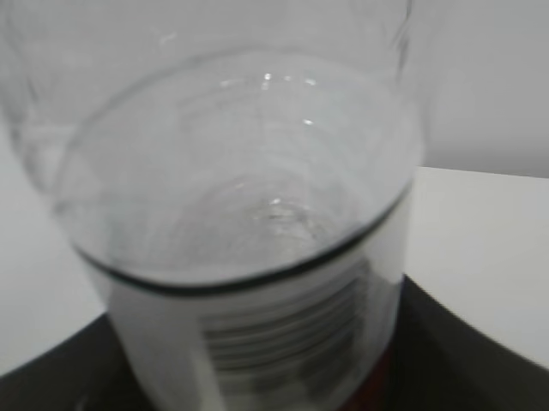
**What is the depth value of pixel column 50, row 265?**
about 30.8 cm

**What is the depth value of pixel column 522, row 150?**
about 37.8 cm

**What is the depth value of pixel column 477, row 52?**
about 33.9 cm

**What is the depth value of pixel column 449, row 173?**
about 38.0 cm

**What is the depth value of pixel column 517, row 50?**
about 33.2 cm

**What is the depth value of pixel column 73, row 294?**
about 28.3 cm

**Estimate how far from the lens pixel column 486, row 242 is.**
about 30.3 cm

